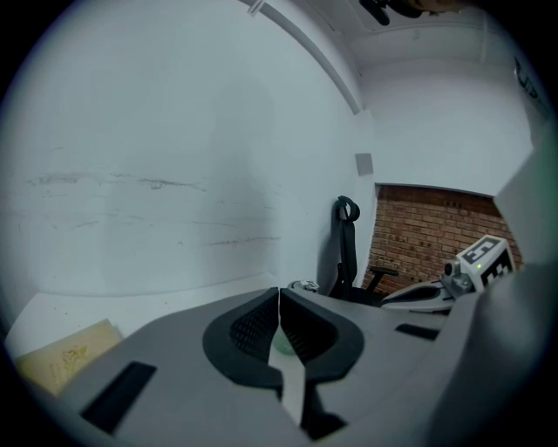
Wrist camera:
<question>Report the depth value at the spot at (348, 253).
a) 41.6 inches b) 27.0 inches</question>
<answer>b</answer>
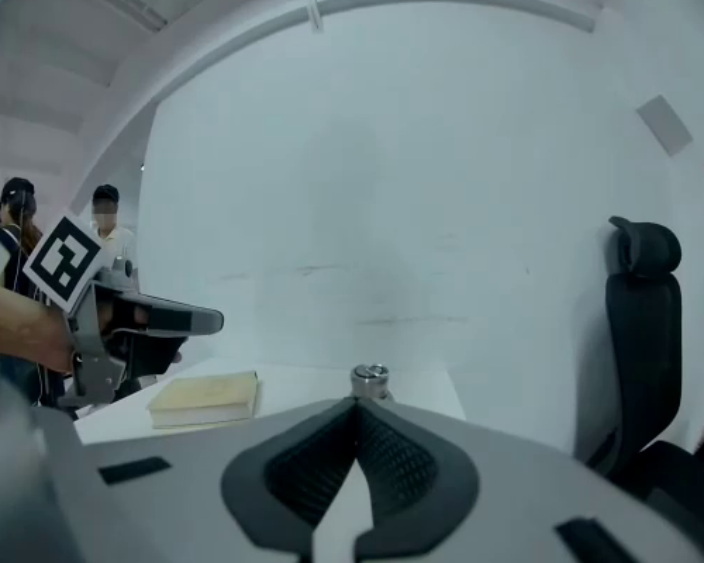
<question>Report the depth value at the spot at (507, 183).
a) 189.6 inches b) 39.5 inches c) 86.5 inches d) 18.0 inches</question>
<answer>d</answer>
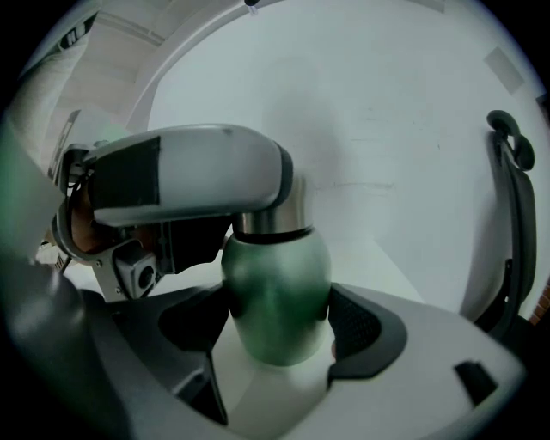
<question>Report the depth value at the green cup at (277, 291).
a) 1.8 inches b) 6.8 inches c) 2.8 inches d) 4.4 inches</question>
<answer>c</answer>
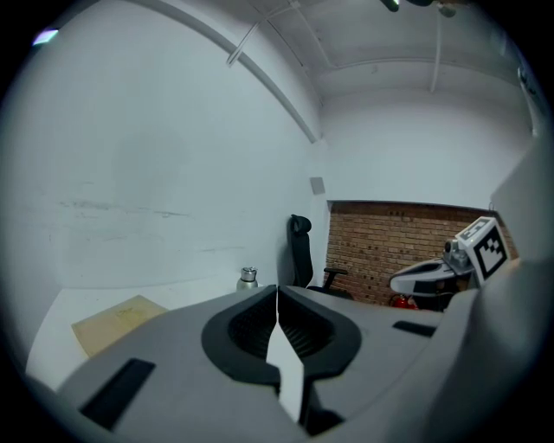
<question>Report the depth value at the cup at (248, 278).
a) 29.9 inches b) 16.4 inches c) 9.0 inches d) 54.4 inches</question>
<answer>b</answer>
